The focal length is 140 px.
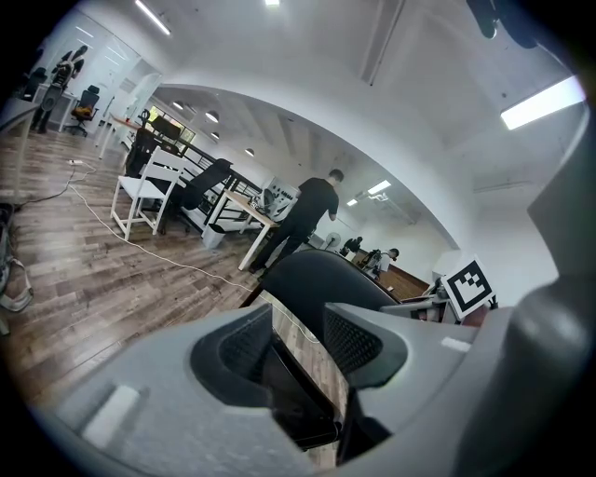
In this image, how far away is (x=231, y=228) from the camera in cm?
254.3

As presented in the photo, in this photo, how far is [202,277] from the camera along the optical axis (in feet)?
3.913

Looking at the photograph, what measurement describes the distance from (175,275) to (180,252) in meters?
0.346

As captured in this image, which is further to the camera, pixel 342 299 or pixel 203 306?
pixel 203 306

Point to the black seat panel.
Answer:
(296, 396)

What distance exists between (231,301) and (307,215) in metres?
1.254

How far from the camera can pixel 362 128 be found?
1541 millimetres

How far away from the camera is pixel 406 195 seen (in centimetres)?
167.0

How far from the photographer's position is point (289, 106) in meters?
1.616

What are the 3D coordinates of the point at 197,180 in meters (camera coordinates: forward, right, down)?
(1.615, -1.340, -0.758)

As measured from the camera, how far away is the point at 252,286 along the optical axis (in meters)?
1.610

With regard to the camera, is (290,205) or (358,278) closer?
(358,278)

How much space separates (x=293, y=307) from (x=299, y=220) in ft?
4.677

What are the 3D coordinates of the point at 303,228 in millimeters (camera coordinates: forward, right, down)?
(1743, 89, -87)

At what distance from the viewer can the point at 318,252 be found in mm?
336

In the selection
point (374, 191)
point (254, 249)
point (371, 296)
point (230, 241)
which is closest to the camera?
point (371, 296)

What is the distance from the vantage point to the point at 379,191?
352.6 centimetres

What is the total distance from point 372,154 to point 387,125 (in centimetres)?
62.1
